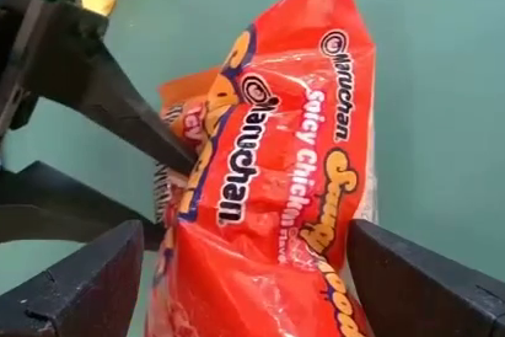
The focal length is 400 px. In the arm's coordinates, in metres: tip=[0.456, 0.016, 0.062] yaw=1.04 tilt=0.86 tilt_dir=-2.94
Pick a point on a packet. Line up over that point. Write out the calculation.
Packet: at (258, 329)
Spot straight below the gripper: (256, 244)
Offset right in the picture ≈ 0.006 m
Offset up in the picture ≈ -0.020 m
Picture right, in the arm's axes = (cos(yaw), sin(yaw)) = (cos(1.04), sin(1.04)) = (0.506, 0.862)
Picture up, in the arm's axes = (-sin(yaw), cos(yaw)) = (-0.862, 0.506)
Move = offset right · picture right + offset up · picture up = 0.006 · (0.506, 0.862) + (-0.020) · (-0.862, 0.506) = (0.020, -0.005) m
Target = tip + move = (0.456, 0.016) + (0.020, -0.005) = (0.476, 0.011) m
Length of the move = √(0.020² + (-0.005)²) = 0.021 m
Lined up already (within 0.02 m)? 0.021 ≥ 0.02, so no
